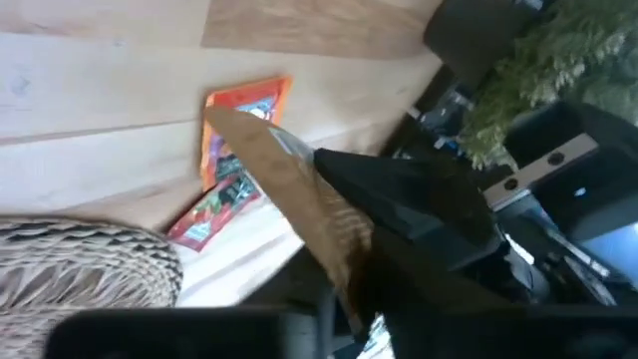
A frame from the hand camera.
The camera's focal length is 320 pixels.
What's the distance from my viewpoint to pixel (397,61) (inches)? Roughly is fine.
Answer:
13 in
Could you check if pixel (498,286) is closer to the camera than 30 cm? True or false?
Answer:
true
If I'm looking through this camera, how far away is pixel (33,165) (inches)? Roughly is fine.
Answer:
5 in
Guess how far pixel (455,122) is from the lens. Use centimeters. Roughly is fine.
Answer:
53 cm
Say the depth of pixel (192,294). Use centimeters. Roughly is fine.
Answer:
36 cm
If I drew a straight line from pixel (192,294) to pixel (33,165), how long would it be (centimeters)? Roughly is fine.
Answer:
27 cm
